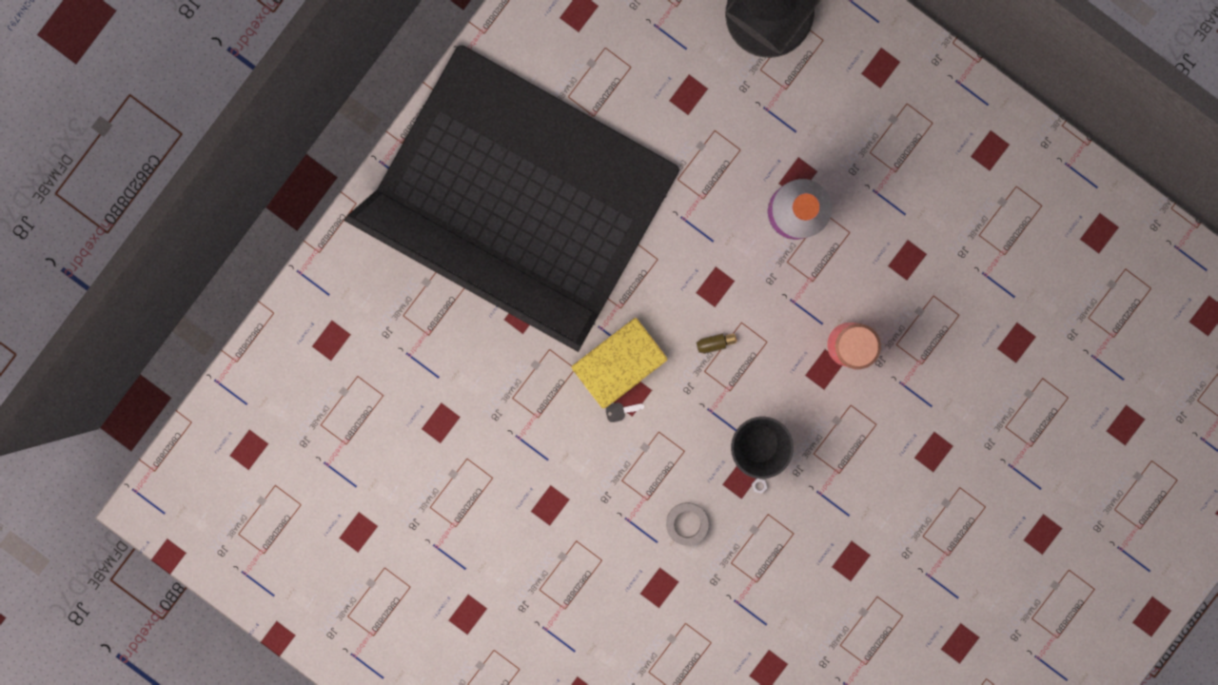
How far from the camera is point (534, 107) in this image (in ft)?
11.906

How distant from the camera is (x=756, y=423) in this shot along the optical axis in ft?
11.892

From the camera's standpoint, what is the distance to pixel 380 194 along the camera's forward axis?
361.8 cm

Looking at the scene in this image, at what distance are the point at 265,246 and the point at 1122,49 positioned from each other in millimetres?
1663

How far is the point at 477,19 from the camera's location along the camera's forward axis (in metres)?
3.639

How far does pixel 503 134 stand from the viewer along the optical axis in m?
3.629

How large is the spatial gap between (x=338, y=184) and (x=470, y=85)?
0.767 metres

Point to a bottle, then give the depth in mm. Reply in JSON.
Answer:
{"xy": [799, 209], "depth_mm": 3438}

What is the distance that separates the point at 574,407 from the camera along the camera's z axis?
3.647m

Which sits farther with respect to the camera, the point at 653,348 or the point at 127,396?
the point at 127,396

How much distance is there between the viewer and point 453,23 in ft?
14.284

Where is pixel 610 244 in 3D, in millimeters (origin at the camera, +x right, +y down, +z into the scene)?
(2, -117, 3632)

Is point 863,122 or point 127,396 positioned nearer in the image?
point 863,122

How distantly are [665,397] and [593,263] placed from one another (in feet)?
0.598

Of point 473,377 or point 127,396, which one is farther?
point 127,396

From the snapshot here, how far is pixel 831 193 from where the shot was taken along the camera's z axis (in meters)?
3.643

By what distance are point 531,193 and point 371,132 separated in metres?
0.777

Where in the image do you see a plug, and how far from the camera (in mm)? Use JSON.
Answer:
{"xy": [715, 342], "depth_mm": 3626}

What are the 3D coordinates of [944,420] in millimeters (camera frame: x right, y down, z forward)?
(400, 94, 3647)
